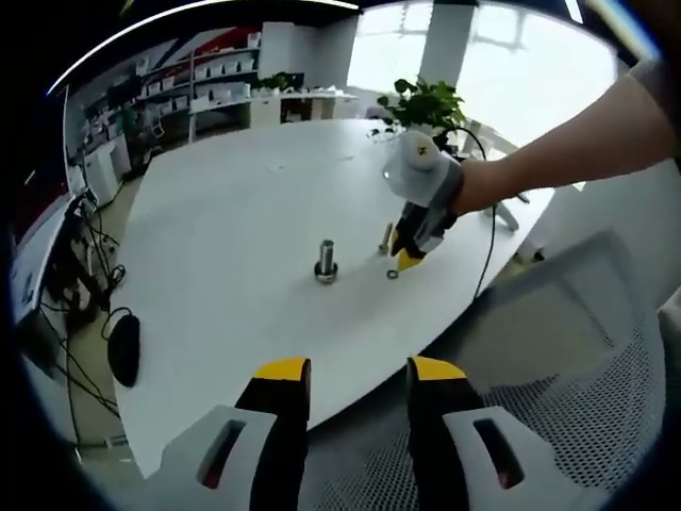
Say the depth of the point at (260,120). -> 234.6 cm from the camera.
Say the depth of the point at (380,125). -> 124.4 cm from the camera.
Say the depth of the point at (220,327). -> 25.3 cm from the camera.
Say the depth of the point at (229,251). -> 34.6 cm from the camera.
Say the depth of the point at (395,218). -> 47.9 cm from the camera.
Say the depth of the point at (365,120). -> 128.4 cm from the camera.
